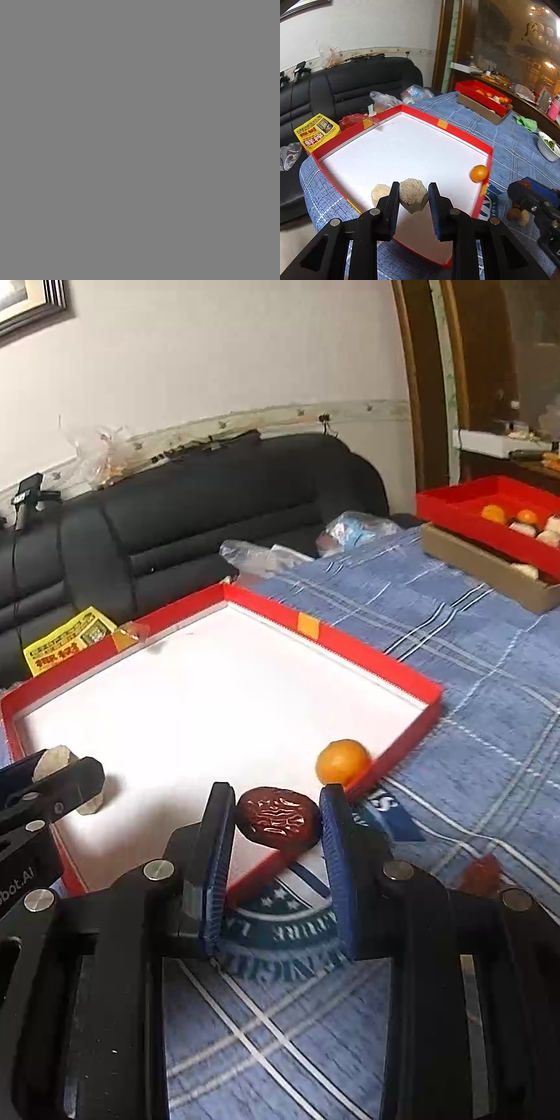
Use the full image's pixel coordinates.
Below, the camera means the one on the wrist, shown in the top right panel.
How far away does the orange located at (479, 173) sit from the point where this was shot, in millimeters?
about 208 mm
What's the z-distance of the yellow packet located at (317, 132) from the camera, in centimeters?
about 58.9 cm
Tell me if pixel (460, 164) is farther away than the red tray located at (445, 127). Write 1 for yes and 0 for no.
0
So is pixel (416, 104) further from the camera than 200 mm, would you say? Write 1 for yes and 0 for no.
1
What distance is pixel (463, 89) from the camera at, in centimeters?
about 50.5 cm
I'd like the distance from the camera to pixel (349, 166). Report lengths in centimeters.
about 19.6 cm
